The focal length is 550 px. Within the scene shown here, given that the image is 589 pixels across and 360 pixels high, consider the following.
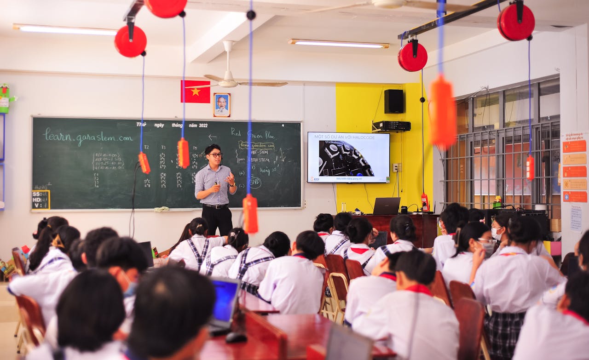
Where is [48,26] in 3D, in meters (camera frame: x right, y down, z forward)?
(-2.82, -1.76, 6.34)

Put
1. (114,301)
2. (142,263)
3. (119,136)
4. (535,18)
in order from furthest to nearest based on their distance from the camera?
(119,136), (535,18), (142,263), (114,301)

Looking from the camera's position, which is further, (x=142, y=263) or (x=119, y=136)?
(x=119, y=136)

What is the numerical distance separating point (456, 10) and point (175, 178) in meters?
5.36

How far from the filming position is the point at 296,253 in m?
3.68

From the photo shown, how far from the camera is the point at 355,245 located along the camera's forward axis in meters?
4.73

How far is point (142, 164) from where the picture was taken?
4.39 metres

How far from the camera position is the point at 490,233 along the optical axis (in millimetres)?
4195

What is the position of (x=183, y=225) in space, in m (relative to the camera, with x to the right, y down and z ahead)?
(-1.58, 0.65, 7.92)

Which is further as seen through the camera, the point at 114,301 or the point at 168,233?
the point at 168,233

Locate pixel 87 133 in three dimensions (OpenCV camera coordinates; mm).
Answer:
(-2851, -647, 7633)

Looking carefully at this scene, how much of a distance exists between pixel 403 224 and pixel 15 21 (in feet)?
17.2

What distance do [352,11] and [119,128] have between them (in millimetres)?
3953

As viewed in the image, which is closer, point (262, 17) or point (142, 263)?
point (142, 263)

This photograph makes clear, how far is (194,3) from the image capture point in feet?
16.3

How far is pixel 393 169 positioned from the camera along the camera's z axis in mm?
8508

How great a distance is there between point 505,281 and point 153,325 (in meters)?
2.51

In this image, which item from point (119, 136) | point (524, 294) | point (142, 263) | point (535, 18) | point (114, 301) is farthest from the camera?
point (119, 136)

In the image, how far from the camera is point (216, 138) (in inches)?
316

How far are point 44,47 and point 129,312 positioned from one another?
6105mm

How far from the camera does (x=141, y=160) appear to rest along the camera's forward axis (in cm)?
433

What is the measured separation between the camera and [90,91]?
25.2 ft

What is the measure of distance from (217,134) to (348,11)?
3294 millimetres
